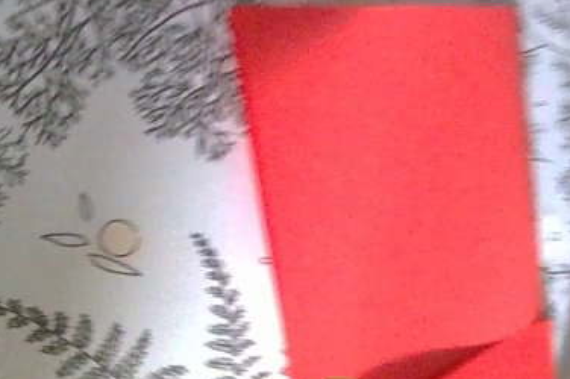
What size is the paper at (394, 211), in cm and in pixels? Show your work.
Physical size ≈ 8.9 cm
Edge pixels: (373, 7), (409, 357)
Size in the image = √((409 - 373)² + (357 - 7)²) = 352 px
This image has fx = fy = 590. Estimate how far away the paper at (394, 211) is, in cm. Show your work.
Distance = focal length × physical size / size in the image = 590 × 8.9 / 352 = 14.9 cm
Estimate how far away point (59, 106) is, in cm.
10.7
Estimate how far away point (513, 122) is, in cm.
17.9
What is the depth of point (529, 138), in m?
0.19
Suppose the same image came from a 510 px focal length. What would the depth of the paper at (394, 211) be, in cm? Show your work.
Distance = focal length × physical size / size in the image = 510 × 8.9 / 352 = 12.9 cm
